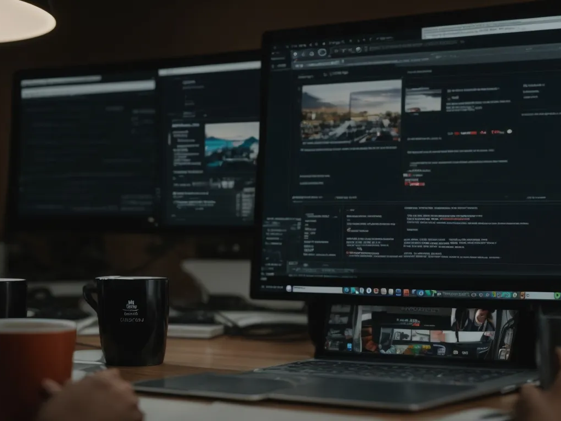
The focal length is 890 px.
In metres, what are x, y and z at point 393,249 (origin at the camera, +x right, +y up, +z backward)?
(0.13, -0.04, -1.02)

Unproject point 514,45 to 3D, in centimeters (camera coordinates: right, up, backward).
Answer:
(26, 18, -97)

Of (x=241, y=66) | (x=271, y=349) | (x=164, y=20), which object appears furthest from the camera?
(x=164, y=20)

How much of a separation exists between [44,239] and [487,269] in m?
1.54

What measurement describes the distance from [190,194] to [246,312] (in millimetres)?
242

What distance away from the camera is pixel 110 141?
5.19ft

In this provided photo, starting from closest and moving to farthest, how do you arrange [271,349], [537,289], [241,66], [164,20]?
[537,289] → [271,349] → [241,66] → [164,20]

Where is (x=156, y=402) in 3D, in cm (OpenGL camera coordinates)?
(-11, -16, -77)

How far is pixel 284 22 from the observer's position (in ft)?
6.73

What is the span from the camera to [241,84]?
4.83 ft

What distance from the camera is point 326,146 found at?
3.46 feet

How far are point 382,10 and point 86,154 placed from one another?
2.49 ft

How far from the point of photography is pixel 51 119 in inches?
64.2

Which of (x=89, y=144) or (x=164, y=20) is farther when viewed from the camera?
(x=164, y=20)

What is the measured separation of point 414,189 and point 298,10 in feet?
3.70

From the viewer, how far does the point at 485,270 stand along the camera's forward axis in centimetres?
98

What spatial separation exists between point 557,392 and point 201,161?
2.93 ft

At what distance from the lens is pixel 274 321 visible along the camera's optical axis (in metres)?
1.46

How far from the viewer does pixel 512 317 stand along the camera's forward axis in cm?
99

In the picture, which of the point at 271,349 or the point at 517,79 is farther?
the point at 271,349

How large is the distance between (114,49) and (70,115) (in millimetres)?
733

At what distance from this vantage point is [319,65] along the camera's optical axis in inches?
42.1

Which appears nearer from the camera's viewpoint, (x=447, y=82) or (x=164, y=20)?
(x=447, y=82)
